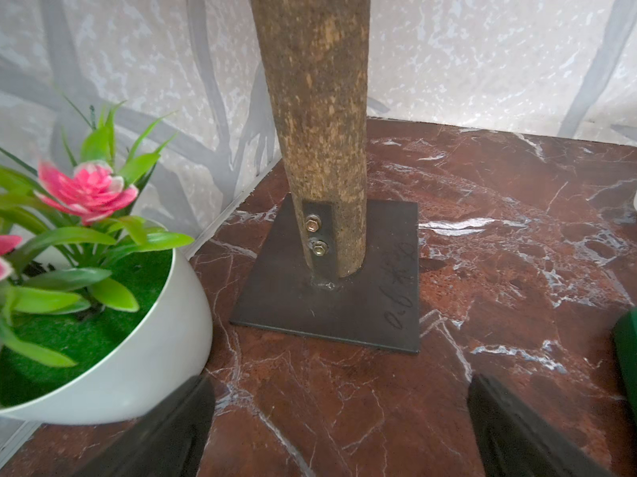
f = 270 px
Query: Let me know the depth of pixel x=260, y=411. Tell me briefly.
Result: The range from the camera to pixel x=260, y=411 is 6.7 inches.
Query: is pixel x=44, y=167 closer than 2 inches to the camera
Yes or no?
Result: No.
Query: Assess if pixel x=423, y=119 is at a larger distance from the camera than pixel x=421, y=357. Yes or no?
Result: Yes.
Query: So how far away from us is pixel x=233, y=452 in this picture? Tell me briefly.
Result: The estimated depth of pixel x=233, y=452 from the camera is 6.3 inches.
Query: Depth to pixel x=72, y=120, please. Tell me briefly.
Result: The camera is separated from pixel x=72, y=120 by 8.8 inches.
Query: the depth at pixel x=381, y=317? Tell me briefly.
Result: Pixel x=381, y=317 lies at roughly 7.6 inches from the camera.
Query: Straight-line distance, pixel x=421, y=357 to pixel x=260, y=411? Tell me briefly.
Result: As the crow flies, pixel x=421, y=357 to pixel x=260, y=411 is 4.3 inches.
